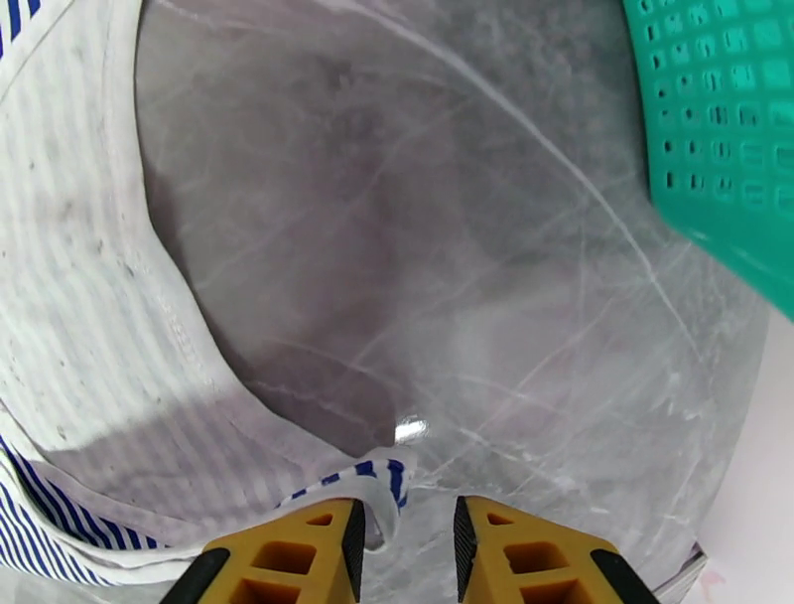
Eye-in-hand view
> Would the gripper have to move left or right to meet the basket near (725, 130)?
right
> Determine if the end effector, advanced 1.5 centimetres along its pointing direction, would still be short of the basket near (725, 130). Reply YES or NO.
YES
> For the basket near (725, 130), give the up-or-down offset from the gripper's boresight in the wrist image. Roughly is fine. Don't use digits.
up nine centimetres
